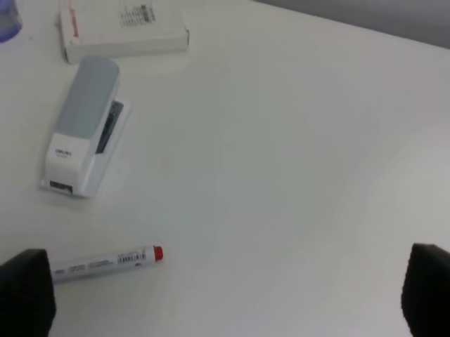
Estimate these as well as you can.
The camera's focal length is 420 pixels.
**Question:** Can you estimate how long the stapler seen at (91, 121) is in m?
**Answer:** About 0.141 metres.

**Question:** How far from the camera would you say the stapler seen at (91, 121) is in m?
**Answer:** About 0.415 metres.

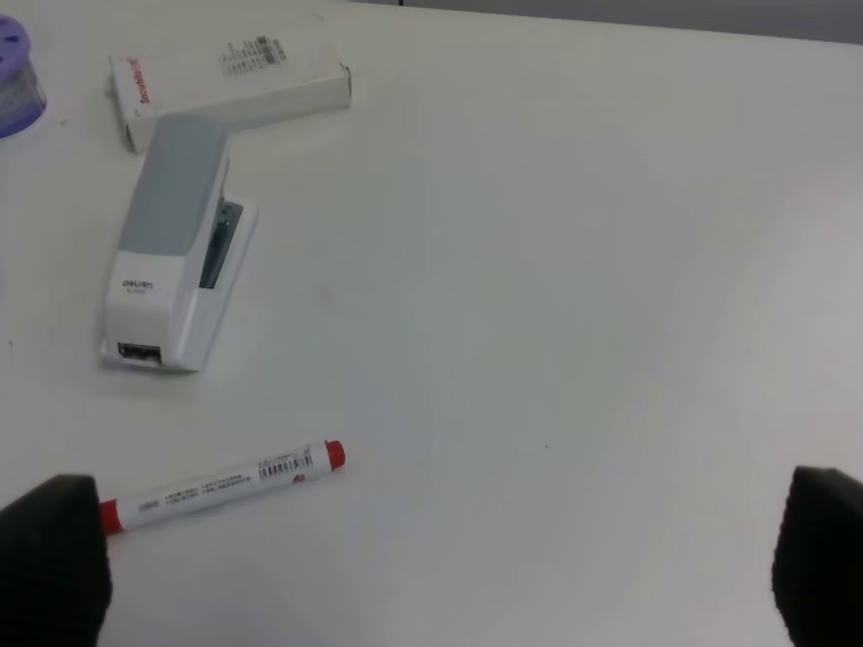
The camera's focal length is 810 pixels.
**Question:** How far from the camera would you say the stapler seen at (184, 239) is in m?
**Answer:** About 0.423 metres.

